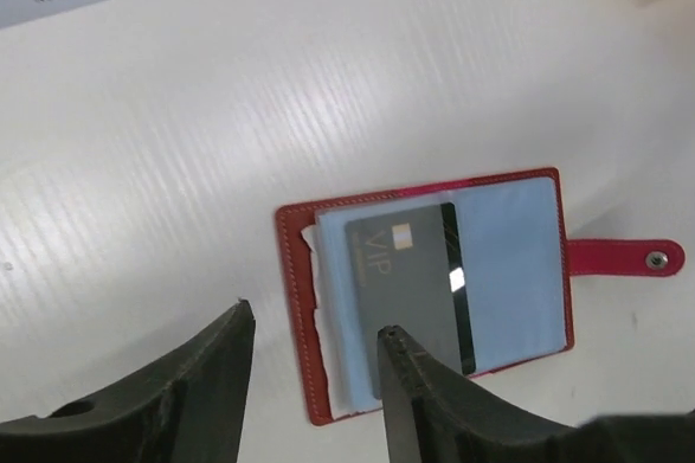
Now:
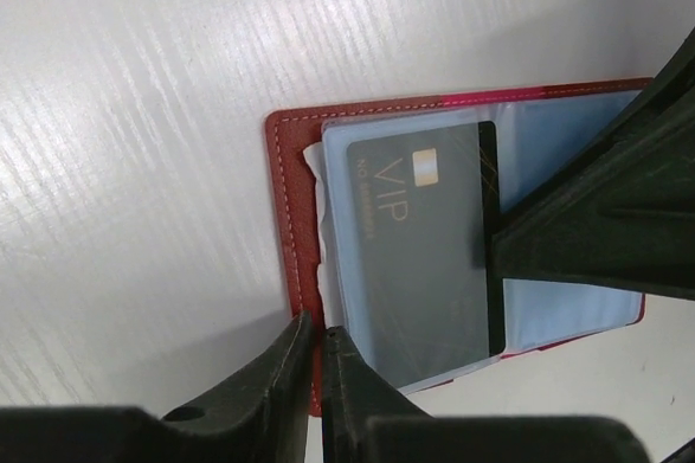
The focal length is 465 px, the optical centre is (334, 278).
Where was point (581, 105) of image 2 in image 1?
[506, 188]
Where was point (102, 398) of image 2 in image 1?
hidden
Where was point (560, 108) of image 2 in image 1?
[489, 191]
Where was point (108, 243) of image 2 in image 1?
[159, 302]
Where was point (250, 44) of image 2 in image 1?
[257, 163]
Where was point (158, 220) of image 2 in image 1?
[194, 285]
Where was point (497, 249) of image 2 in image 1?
moved
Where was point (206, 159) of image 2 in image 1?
[228, 241]
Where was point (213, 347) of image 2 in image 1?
hidden
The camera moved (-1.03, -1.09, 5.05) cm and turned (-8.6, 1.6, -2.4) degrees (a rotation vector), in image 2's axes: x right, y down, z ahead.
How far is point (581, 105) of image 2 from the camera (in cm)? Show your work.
In image 1: (506, 188)
Lens distortion: small
With the camera's turn undone = (506, 188) rotated by (8.6, -1.6, 2.4) degrees = (503, 122)
Disparity in x = 503 − 581 = -78 px
Pixels from centre = 503 − 334 = 169 px
Depth = (focal length × move right − pixels from centre × move ahead) / disparity = (465 × (-1.03) − 169 × 5.05) / (-78) = (-478.95 − 853.45) / (-78) = -1332.4 / (-78) = 17.1 cm
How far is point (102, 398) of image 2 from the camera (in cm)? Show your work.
In image 1: hidden, so can't triangulate
Depth ≈ 14.0 cm
